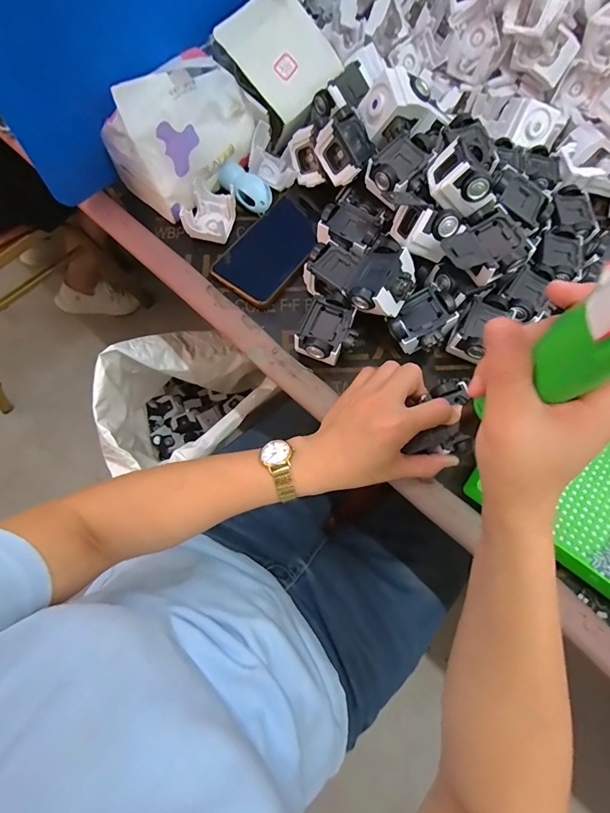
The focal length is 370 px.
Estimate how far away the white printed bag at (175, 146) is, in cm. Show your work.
Endpoints: (121, 180), (228, 72)
Real size ≈ 16.0 cm
Size in pixels = √((228 - 121)² + (180 - 72)²) = 152 px
Distance = focal length × real size / size in pixels = 370 × 16.0 / 152 = 38.9 cm
